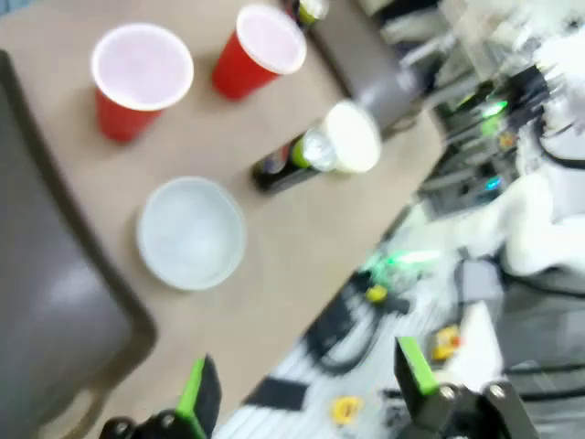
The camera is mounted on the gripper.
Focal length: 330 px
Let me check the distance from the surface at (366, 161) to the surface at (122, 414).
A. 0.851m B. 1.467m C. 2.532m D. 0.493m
D
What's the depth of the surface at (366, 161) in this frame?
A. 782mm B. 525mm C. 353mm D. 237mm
B
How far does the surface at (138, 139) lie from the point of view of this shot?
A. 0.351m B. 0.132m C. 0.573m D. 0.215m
A
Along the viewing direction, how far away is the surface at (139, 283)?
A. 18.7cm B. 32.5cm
B
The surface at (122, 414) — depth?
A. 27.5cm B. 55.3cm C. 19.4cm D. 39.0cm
A
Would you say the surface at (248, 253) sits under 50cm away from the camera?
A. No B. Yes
B
